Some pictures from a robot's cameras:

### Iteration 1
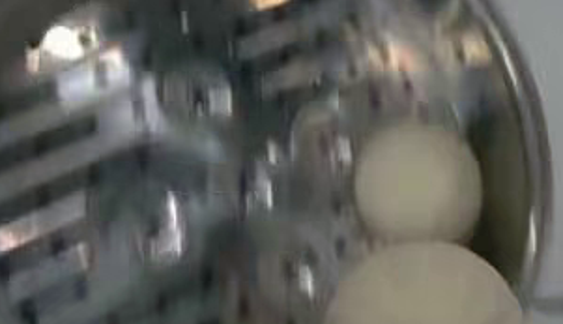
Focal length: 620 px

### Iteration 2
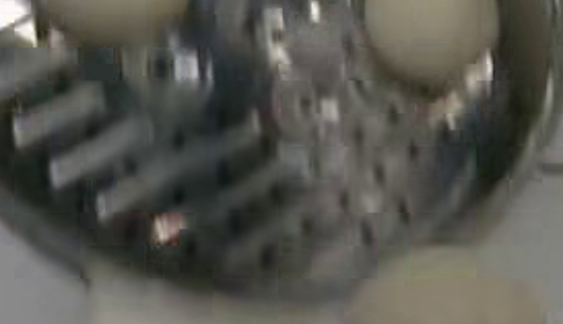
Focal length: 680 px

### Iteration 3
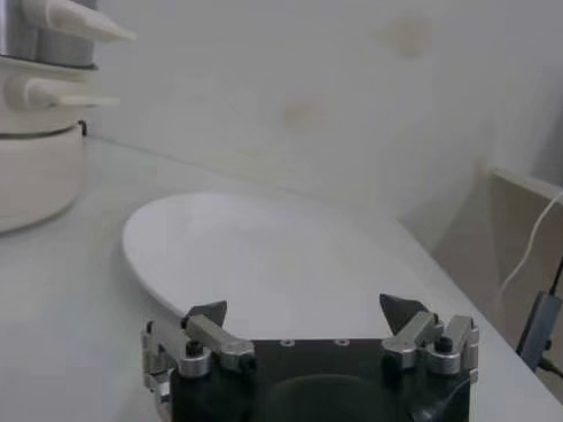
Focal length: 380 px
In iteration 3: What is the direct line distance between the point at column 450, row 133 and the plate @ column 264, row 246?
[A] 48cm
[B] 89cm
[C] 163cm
[A] 48cm
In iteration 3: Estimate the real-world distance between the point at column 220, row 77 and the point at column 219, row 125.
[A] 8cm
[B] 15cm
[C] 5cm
[A] 8cm
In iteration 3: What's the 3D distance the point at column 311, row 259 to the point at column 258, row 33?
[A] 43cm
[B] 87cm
[A] 43cm
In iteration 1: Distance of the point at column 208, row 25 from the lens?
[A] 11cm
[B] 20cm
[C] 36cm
[C] 36cm
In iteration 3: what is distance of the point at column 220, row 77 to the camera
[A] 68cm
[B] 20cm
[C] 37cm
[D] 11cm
[A] 68cm
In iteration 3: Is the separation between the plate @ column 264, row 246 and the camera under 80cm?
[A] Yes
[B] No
[A] Yes
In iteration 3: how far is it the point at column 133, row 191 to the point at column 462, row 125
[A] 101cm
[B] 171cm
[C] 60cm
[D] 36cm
[C] 60cm
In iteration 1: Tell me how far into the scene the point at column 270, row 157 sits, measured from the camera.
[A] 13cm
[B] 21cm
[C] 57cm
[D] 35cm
[D] 35cm
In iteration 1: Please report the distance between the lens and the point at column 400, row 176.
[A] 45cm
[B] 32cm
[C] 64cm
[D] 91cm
[B] 32cm
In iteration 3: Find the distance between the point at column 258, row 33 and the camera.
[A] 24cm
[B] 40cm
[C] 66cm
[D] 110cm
[C] 66cm
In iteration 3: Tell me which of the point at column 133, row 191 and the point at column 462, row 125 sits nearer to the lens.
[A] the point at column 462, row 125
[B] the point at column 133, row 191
[B] the point at column 133, row 191
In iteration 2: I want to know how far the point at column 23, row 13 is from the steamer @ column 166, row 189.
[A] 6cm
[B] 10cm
[B] 10cm
